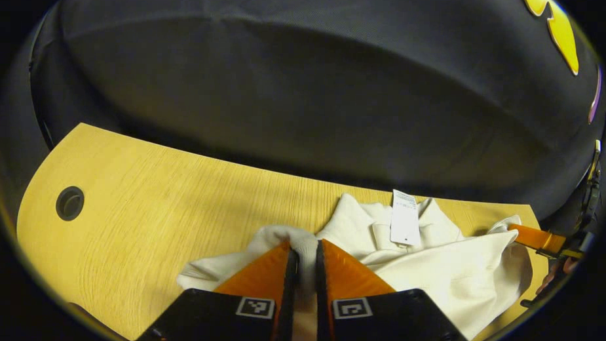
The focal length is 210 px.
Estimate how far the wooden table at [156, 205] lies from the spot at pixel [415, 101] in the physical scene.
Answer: 29.4 cm
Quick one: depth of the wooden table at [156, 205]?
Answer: 16.5 cm
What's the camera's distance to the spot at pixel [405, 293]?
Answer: 6.6 cm
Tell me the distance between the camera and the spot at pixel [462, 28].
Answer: 11.4 cm
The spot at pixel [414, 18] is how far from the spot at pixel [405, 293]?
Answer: 23.0 cm
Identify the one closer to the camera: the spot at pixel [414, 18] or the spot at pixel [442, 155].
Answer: the spot at pixel [414, 18]
